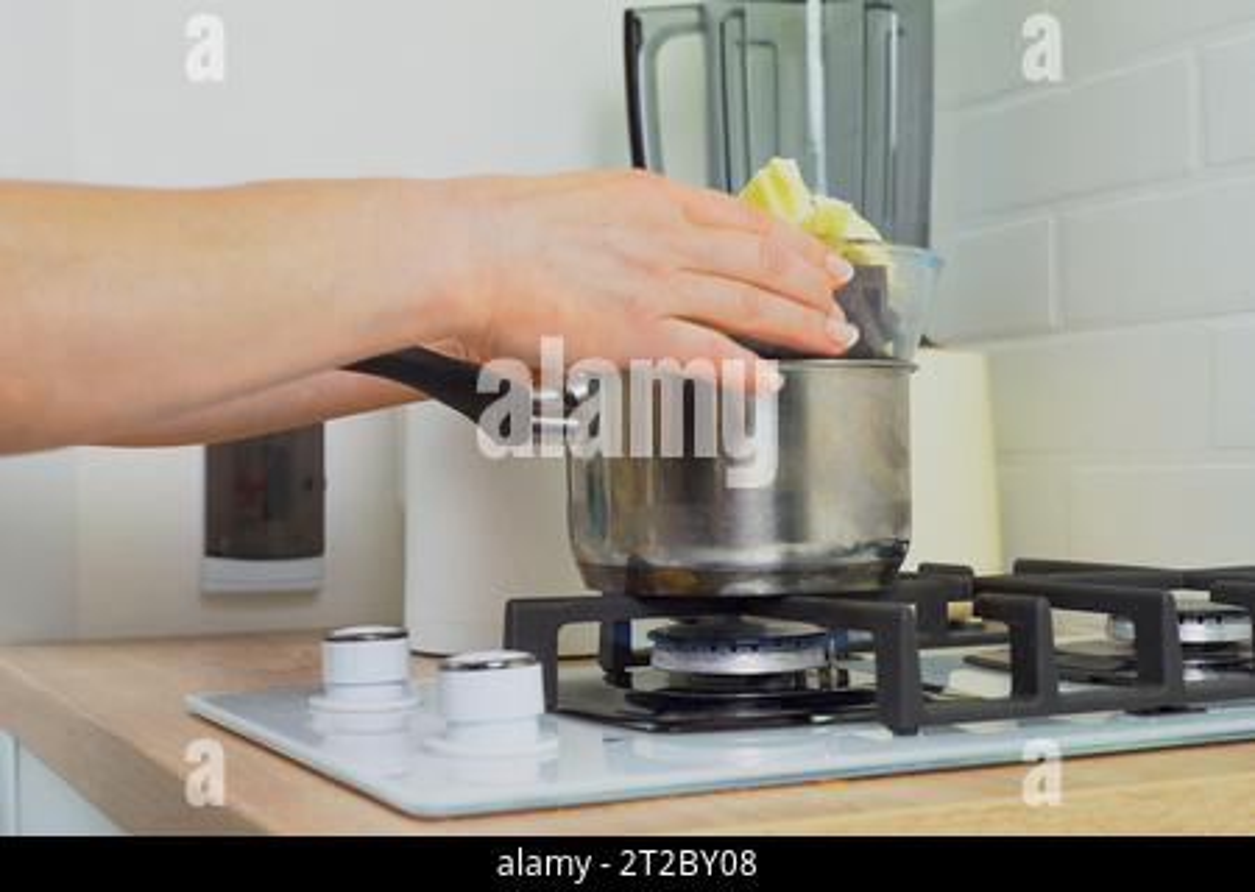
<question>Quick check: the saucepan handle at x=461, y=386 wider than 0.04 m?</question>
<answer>no</answer>
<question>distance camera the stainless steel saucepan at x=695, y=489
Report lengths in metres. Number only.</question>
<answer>1.24</answer>
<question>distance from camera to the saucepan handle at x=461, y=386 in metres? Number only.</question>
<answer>1.29</answer>
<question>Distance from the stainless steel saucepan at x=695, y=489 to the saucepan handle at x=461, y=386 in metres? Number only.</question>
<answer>0.13</answer>
